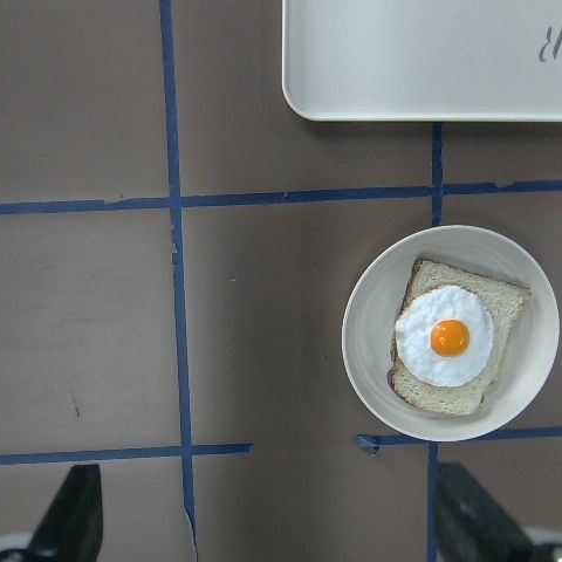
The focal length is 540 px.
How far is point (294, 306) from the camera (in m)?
0.51
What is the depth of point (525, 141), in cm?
49.5
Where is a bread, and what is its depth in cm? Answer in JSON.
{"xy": [504, 299], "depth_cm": 49.4}
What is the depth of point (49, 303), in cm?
50.8
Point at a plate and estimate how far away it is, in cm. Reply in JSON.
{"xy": [472, 248], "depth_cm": 49.3}
